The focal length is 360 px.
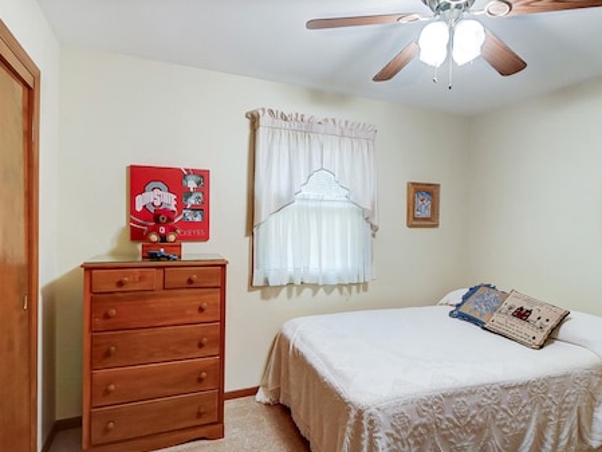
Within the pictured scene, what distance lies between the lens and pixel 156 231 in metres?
2.60

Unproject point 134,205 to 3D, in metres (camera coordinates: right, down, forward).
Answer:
(-1.13, -0.14, 2.60)

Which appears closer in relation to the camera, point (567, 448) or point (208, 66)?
point (567, 448)

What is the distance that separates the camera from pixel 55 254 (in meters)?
2.46

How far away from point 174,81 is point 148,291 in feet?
5.01

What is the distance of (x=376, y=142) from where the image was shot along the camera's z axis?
10.6 feet

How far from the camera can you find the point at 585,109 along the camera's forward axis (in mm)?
2530

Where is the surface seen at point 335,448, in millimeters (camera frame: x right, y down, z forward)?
(170, 1042, 1672)

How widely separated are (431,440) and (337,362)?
1.90 feet

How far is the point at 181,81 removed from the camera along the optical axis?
8.93 feet

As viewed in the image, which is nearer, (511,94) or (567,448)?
(567,448)

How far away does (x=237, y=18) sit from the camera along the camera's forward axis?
2.04 m

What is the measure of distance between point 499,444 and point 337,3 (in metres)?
2.37

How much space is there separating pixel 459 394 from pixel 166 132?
2491 millimetres

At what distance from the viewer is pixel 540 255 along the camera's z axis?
284 centimetres

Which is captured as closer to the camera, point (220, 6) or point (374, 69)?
point (220, 6)

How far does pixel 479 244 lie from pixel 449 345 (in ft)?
5.44

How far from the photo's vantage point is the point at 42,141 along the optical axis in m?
2.15

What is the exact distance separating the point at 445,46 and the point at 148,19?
1652mm

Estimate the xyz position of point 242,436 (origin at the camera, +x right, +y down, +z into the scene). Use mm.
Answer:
(-359, 1326, 2308)

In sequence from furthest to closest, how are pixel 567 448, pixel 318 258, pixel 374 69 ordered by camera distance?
pixel 318 258 → pixel 374 69 → pixel 567 448

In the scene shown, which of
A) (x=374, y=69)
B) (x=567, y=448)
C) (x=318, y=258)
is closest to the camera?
(x=567, y=448)

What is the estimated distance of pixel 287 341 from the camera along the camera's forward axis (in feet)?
8.57
